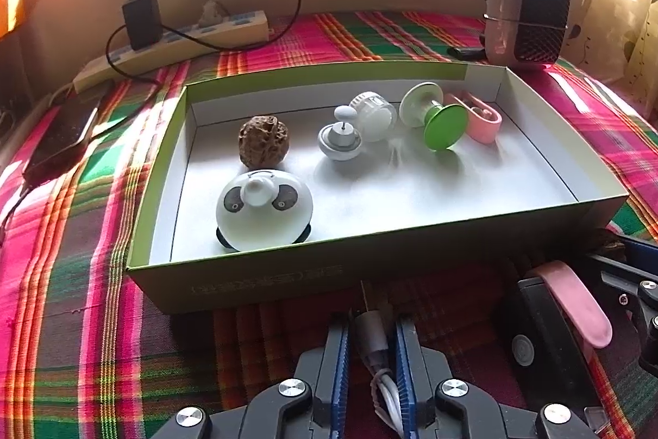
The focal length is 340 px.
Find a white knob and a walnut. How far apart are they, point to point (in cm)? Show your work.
White knob: at (260, 191), depth ≈ 13.5 cm
Walnut: at (263, 139), depth ≈ 16.3 cm
Offset across the image ≈ 3.3 cm
Depth offset = 16.3 − 13.5 = 2.8 cm
Total distance = √(offset across the image² + depth offset²) = √(3.3² + 2.8²) = 4.3 cm
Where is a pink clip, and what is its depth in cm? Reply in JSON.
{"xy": [568, 289], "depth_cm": 12.1}
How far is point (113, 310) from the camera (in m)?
0.121
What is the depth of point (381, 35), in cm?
35.8
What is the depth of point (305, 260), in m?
0.114
